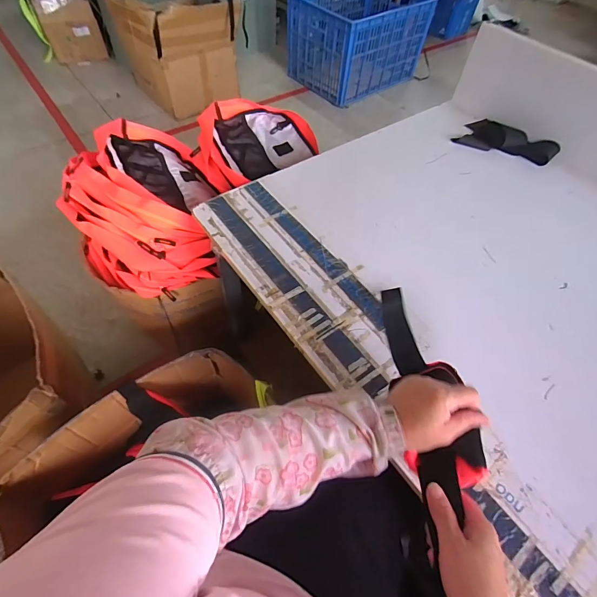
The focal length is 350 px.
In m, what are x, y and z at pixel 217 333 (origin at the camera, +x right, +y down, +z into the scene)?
(-0.267, 0.115, 1.163)

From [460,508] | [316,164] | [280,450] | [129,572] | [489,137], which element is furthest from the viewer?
[489,137]

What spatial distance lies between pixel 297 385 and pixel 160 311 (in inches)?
19.33

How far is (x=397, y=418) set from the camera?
0.391 meters

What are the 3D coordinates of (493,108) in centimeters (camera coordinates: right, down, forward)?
(57.7, -55.9, 103.9)

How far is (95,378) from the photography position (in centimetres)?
137.1

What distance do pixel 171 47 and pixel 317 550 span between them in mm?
2705

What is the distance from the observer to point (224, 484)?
0.925 ft

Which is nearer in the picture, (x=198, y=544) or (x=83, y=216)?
(x=198, y=544)

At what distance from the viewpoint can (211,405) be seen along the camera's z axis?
1165mm

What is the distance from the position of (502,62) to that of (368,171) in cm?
52.8

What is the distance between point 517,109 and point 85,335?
167.7cm

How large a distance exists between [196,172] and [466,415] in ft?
3.120

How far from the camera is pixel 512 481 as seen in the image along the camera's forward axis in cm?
48.1

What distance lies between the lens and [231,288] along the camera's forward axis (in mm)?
1072

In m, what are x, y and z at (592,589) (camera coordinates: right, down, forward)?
(0.352, 0.348, 0.421)

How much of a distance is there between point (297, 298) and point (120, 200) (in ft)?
1.508

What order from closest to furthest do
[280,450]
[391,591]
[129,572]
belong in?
[129,572], [280,450], [391,591]

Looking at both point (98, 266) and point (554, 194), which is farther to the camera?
point (98, 266)

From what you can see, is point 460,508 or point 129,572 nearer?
point 129,572

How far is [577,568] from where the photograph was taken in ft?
1.433

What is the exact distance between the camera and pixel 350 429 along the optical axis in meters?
0.374

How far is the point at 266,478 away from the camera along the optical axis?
1.038ft
